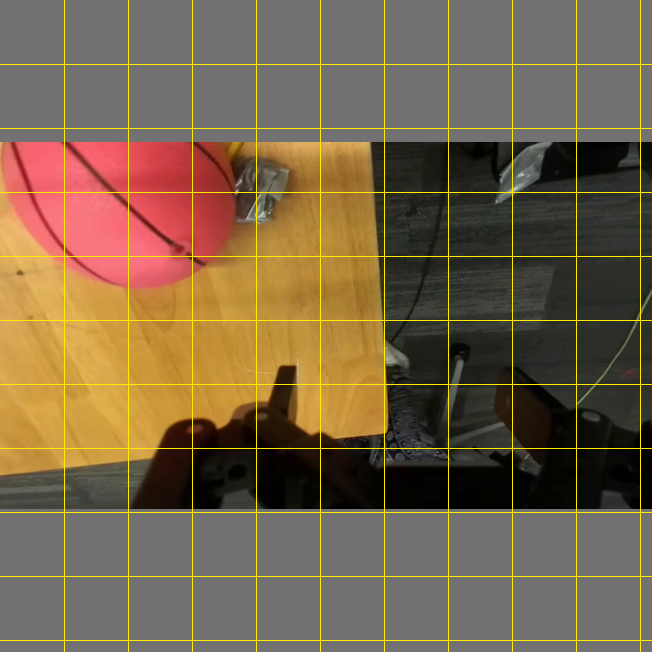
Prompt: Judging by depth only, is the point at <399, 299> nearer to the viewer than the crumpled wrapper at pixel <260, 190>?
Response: No

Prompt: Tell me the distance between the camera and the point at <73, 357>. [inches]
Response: 13.8 in

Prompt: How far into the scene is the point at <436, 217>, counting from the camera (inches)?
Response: 47.6 in

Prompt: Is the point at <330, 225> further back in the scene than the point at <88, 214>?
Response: Yes

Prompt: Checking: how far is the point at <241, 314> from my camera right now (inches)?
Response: 13.2 in

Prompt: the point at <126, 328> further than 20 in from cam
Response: No

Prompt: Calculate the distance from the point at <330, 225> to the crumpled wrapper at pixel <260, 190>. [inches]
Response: 2.4 in

